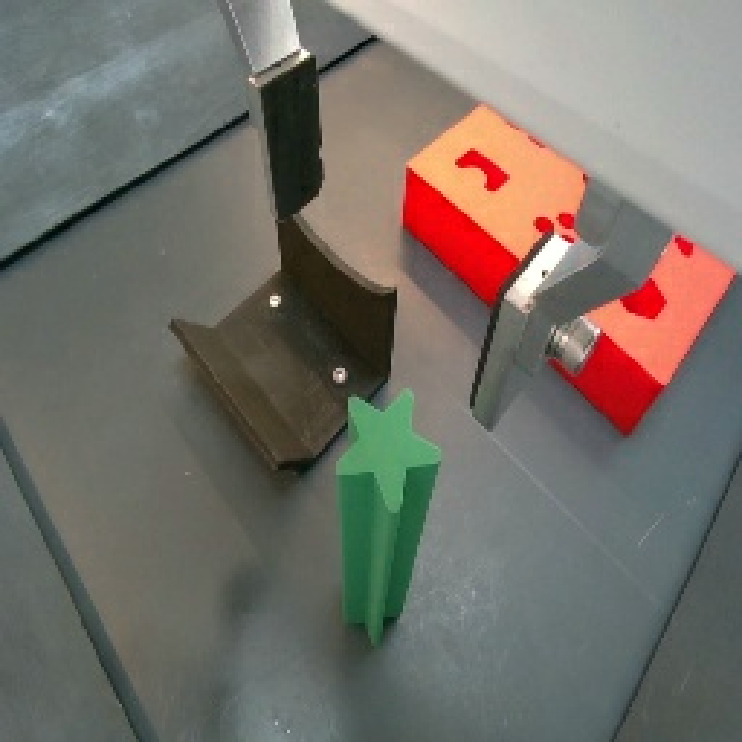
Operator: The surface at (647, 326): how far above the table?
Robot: around 5.0 cm
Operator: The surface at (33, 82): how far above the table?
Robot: around 6.4 cm
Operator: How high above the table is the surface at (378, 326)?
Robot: around 4.3 cm
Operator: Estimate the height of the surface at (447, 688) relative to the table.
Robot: around 0.0 cm
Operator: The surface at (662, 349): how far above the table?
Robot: around 5.0 cm
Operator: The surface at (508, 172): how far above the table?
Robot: around 4.9 cm
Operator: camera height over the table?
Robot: around 28.4 cm
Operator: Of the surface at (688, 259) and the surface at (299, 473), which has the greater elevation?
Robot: the surface at (688, 259)
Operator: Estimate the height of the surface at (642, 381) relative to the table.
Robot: around 4.1 cm
